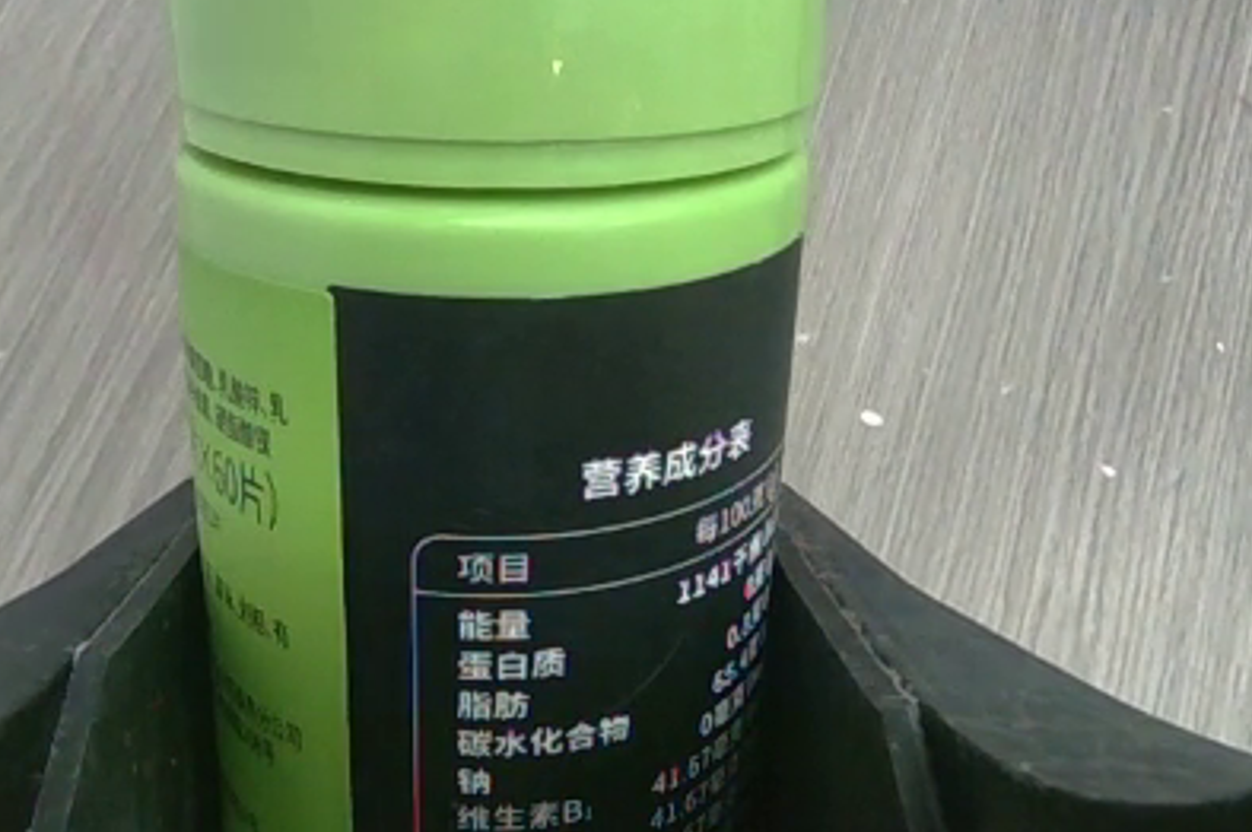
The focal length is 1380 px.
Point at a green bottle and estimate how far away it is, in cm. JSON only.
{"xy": [494, 52], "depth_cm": 8.3}
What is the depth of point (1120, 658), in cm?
34.1
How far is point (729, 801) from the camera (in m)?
0.111
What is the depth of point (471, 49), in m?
0.082
